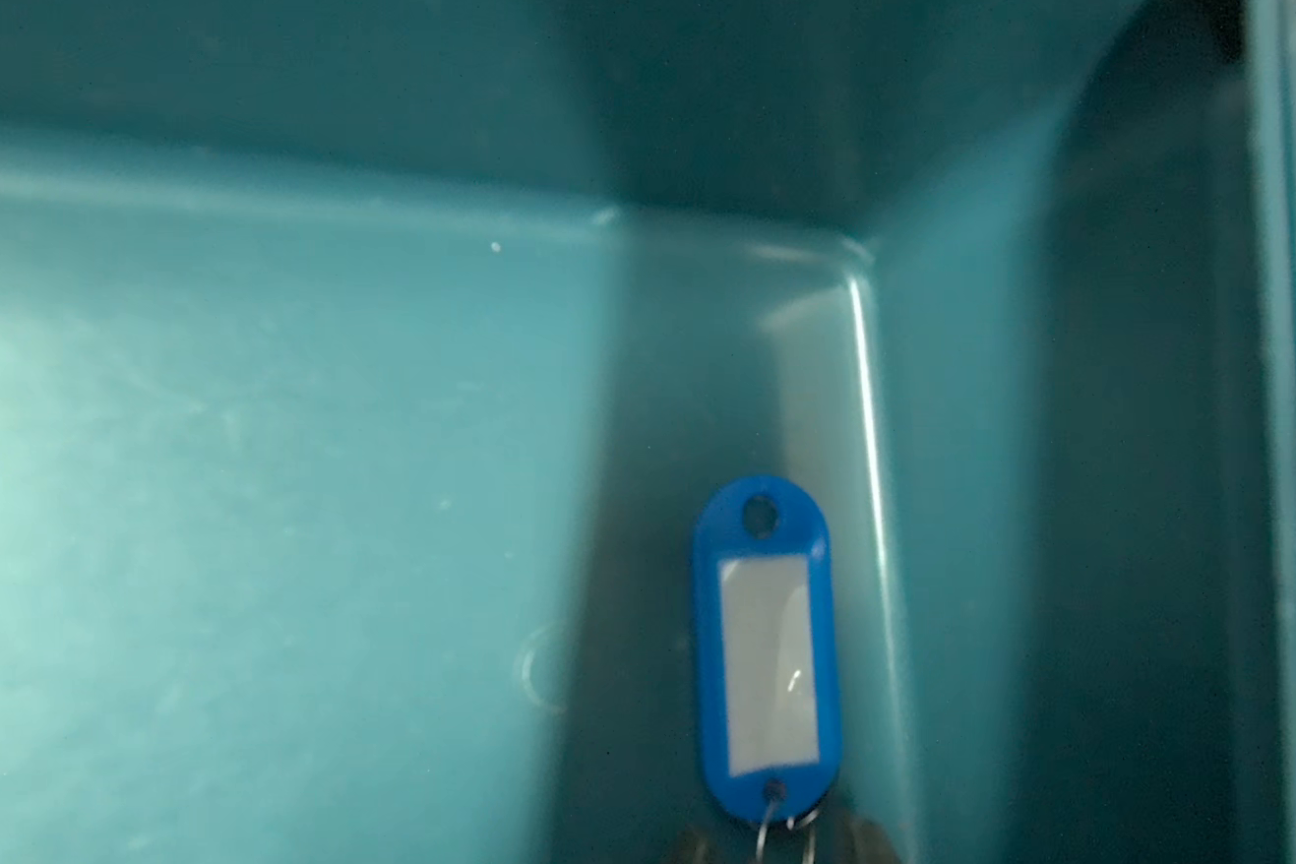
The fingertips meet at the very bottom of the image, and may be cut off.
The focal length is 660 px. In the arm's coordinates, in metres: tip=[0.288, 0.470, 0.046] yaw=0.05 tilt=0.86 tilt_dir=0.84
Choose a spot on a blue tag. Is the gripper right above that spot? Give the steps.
Blue tag: at (760, 539)
Spot straight below the gripper: (739, 862)
Offset right in the image ≈ 0.002 m
Offset up in the image ≈ 0.044 m
Image right, in the arm's axes = (cos(yaw), sin(yaw)) = (cos(0.05), sin(0.05)) = (0.999, 0.050)
Image up, in the arm's axes = (-sin(yaw), cos(yaw)) = (-0.050, 0.999)
Move = offset right * image right + offset up * image up = 0.002 * (0.999, 0.050) + 0.044 * (-0.050, 0.999) = (0.000, 0.044) m
Goal = tip + move = (0.288, 0.470) + (0.000, 0.044) = (0.288, 0.514) m
Length of the move = sqrt(0.000^2 + 0.044^2) = 0.044 m
Lined up (within 0.02 m)? 0.044 >= 0.02, so no
